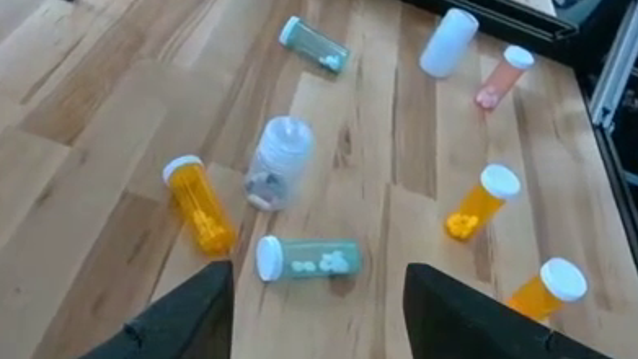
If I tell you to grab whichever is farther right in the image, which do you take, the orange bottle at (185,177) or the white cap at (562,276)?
The white cap
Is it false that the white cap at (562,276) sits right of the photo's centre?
No
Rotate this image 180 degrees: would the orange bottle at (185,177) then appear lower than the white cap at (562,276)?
Yes
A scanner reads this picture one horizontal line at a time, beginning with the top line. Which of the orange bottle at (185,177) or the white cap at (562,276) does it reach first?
The orange bottle
